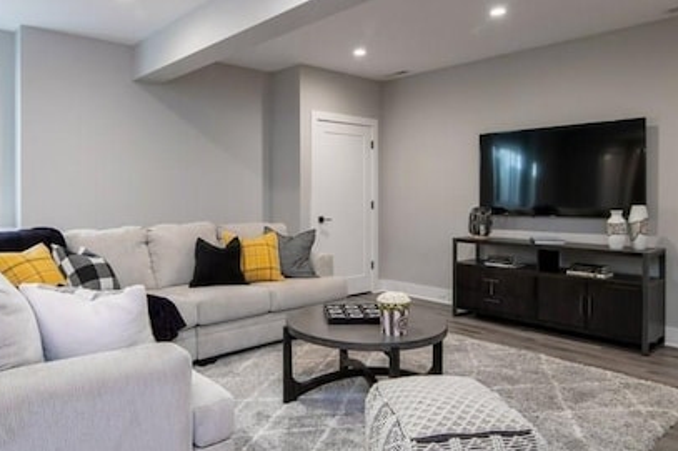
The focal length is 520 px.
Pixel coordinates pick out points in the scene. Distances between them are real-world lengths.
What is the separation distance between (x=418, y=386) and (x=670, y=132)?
3488mm

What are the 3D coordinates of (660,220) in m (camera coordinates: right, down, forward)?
(2.57, -0.05, 4.50)

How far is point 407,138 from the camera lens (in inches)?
242

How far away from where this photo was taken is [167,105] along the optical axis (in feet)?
15.9

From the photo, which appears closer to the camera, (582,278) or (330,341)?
(330,341)

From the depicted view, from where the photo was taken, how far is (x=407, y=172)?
6173mm

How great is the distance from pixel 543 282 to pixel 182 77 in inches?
151

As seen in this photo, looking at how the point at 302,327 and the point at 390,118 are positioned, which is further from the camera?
the point at 390,118

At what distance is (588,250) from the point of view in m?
4.45

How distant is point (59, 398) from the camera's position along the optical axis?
145 centimetres

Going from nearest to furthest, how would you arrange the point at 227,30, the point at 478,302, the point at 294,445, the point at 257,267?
the point at 294,445
the point at 227,30
the point at 257,267
the point at 478,302

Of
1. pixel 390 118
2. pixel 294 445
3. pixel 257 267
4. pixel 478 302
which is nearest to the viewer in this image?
pixel 294 445

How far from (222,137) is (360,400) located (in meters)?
3.31

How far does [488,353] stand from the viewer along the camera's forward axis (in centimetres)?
396

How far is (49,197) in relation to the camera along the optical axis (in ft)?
13.4

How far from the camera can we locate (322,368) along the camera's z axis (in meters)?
3.45

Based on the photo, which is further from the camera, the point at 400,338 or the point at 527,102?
the point at 527,102

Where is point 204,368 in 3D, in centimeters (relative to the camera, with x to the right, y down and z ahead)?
(-92, 96, 344)

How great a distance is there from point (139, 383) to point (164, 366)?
10 centimetres

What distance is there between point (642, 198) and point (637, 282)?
0.72 metres

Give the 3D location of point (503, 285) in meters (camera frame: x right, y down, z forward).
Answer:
(1.46, 0.53, 4.88)

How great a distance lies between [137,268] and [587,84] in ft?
13.6

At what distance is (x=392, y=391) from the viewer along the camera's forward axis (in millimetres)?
2196
